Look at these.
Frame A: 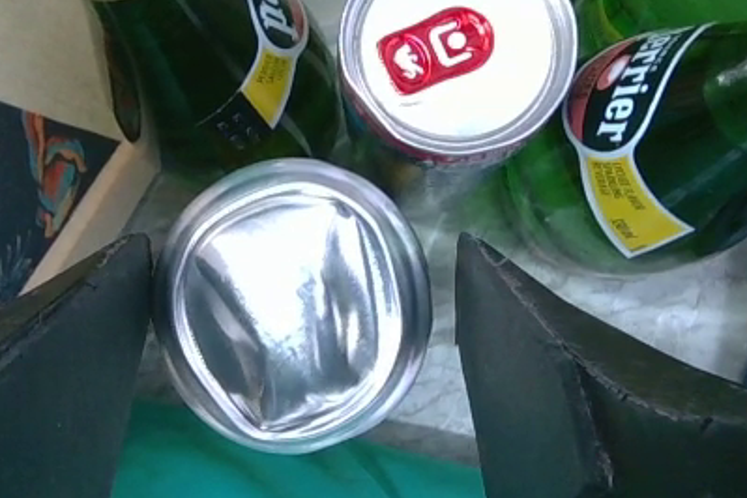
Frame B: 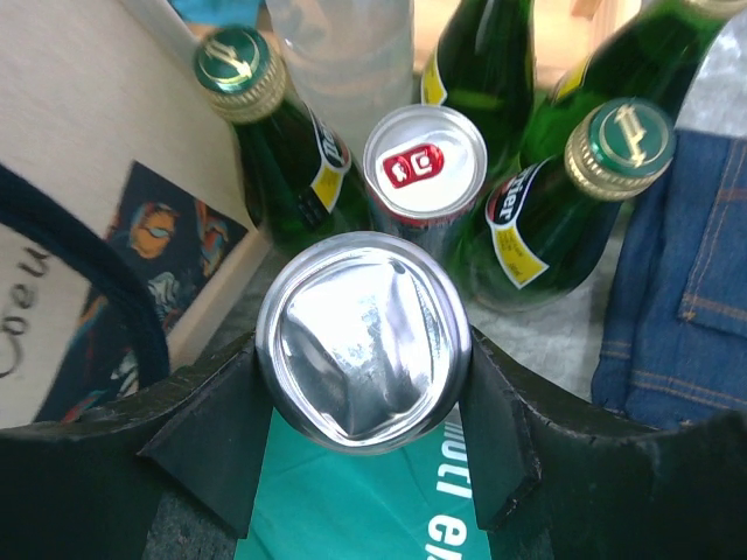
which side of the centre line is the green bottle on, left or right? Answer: right
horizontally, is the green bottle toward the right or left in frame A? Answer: right
